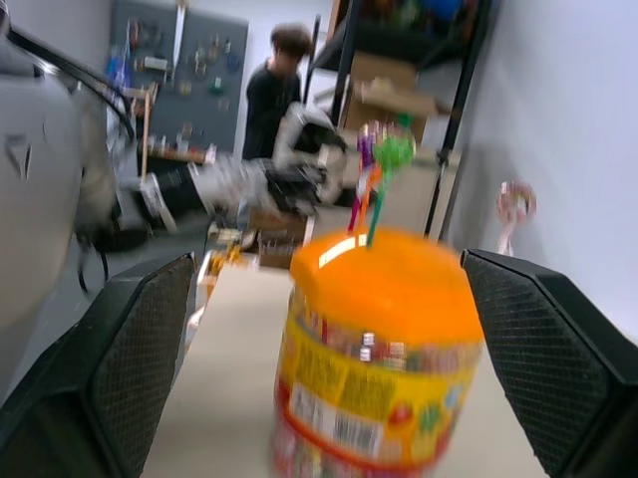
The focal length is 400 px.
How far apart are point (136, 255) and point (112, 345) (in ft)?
1.291

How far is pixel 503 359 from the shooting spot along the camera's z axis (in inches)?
3.23

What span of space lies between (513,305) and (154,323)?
7.1cm

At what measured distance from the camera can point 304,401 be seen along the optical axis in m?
0.268

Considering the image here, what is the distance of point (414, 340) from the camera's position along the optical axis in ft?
0.767

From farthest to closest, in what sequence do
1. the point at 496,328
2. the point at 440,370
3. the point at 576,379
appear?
the point at 440,370 > the point at 496,328 > the point at 576,379

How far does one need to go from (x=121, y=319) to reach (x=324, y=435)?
0.234 meters

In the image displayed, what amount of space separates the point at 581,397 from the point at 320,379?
21.0 centimetres

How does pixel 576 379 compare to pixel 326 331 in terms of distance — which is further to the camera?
pixel 326 331

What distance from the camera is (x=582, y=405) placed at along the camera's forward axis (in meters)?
0.061

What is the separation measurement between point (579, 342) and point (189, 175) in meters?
0.416

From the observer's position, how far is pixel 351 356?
0.794 ft

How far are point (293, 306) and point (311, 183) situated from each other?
0.182 m

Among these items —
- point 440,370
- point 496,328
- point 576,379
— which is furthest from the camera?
point 440,370

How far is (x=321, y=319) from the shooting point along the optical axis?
0.248 m

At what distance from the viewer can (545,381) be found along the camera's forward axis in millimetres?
68

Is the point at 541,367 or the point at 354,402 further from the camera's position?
the point at 354,402

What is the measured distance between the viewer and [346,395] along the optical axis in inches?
9.84

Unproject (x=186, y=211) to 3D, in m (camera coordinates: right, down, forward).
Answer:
(-0.138, -0.029, 0.427)

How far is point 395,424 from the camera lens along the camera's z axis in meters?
0.250

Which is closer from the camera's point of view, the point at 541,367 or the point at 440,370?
the point at 541,367

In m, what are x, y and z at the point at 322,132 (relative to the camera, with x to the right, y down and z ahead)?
(0.009, -0.111, 0.414)

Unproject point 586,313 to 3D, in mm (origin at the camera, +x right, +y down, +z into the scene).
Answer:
(47, 13, 67)
